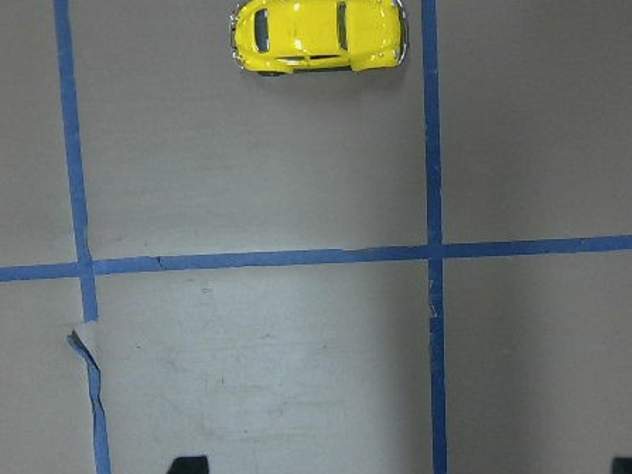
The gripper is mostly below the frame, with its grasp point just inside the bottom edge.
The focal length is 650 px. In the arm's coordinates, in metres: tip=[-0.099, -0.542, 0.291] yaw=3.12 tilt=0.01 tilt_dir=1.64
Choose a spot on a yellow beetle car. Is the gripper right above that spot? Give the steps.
Yellow beetle car: at (283, 36)
Spot straight below the gripper: (372, 270)
Error right in the picture ~ -0.055 m
Error up in the picture ~ 0.154 m
Picture right, in the arm's axes = (cos(yaw), sin(yaw)) = (cos(3.12), sin(3.12)) = (-1.000, 0.022)
Picture up, in the arm's axes = (-sin(yaw), cos(yaw)) = (-0.022, -1.000)
Move = error right * picture right + error up * picture up = -0.055 * (-1.000, 0.022) + 0.154 * (-0.022, -1.000) = (0.052, -0.155) m
Goal = tip + move = (-0.099, -0.542) + (0.052, -0.155) = (-0.047, -0.697) m
Distance to move = sqrt(0.052**2 + (-0.155)**2) = 0.163 m
Lined up (within 0.02 m)? 0.163 >= 0.02, so no
